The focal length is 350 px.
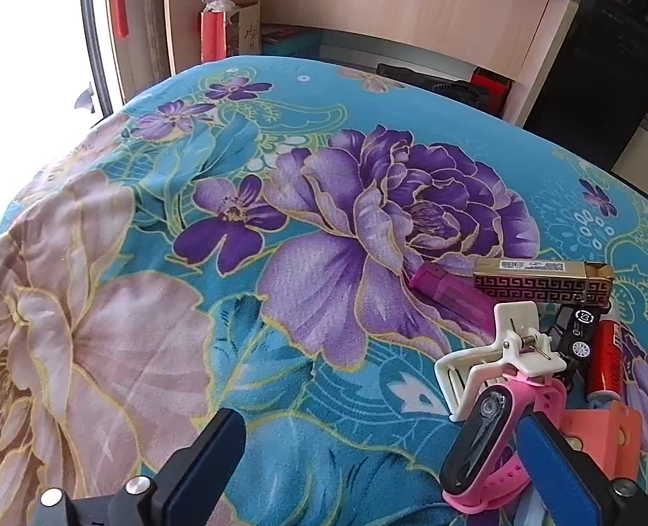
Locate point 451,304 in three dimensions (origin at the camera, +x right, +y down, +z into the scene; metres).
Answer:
(0.067, 0.021, 0.175)

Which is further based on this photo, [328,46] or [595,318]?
[328,46]

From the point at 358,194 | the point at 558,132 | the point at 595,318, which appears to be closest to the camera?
the point at 595,318

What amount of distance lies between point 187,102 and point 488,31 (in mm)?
1185

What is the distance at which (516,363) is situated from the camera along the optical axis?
113 mm

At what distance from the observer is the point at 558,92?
87.0 cm

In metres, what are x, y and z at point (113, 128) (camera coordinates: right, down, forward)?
(-0.202, -0.133, 0.273)

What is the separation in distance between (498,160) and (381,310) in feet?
0.624

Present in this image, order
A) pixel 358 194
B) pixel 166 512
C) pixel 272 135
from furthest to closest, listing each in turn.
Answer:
1. pixel 272 135
2. pixel 358 194
3. pixel 166 512

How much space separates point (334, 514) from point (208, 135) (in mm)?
272

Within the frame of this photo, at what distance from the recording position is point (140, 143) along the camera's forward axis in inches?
9.93

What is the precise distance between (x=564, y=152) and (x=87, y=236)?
0.426 metres

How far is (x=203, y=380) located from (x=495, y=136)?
319 mm

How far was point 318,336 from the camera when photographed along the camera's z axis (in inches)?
6.42

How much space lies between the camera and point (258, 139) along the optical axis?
10.25 inches

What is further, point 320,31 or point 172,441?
point 320,31

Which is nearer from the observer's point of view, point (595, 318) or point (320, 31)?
point (595, 318)

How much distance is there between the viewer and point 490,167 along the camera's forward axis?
26.1 cm

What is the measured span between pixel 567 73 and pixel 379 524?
1252 millimetres

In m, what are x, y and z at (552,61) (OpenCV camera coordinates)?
(0.519, -0.525, 0.620)

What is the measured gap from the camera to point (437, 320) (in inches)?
6.80

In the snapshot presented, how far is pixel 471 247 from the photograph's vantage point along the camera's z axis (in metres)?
0.209

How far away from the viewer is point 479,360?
130 mm
